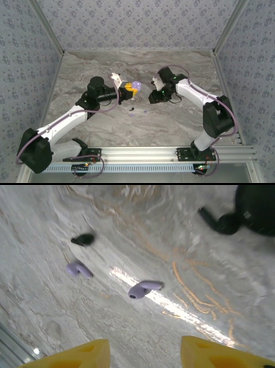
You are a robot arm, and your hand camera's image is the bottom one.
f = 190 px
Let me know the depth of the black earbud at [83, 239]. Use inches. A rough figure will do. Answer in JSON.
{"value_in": 8}
